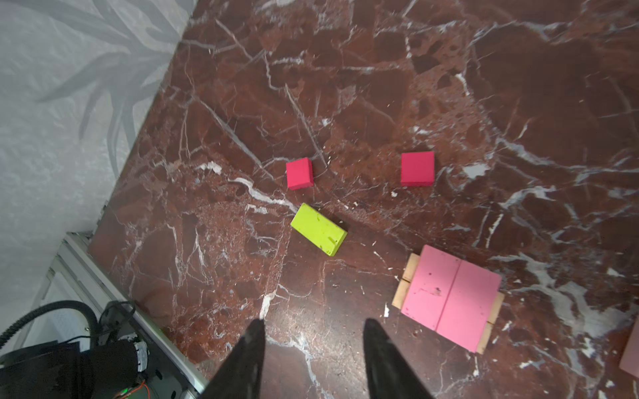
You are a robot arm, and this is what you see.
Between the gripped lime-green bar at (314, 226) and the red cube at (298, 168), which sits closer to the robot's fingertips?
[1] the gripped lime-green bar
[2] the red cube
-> [1] the gripped lime-green bar
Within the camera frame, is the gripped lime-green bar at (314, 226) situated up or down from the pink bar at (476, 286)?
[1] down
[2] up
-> [2] up
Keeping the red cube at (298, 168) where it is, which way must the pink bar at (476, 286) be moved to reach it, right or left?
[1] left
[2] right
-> [1] left
